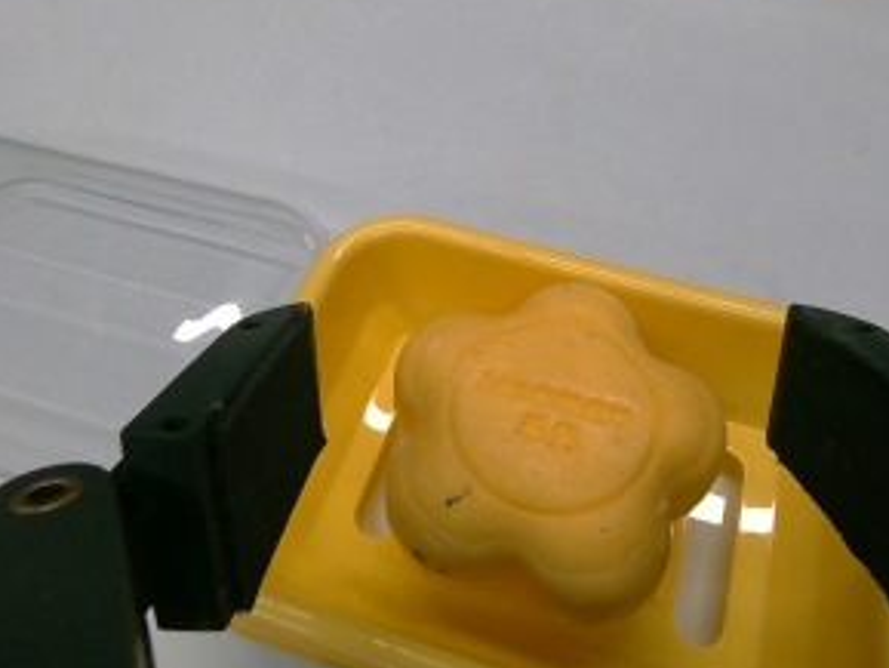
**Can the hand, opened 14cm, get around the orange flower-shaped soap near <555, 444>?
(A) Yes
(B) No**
(A) Yes

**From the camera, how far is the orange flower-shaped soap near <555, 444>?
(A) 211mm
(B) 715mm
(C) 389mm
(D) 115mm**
(D) 115mm

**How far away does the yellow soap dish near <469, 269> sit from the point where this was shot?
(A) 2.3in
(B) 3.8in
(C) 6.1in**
(C) 6.1in

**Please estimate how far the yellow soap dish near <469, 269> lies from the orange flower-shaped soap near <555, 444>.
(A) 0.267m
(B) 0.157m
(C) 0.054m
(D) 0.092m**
(C) 0.054m

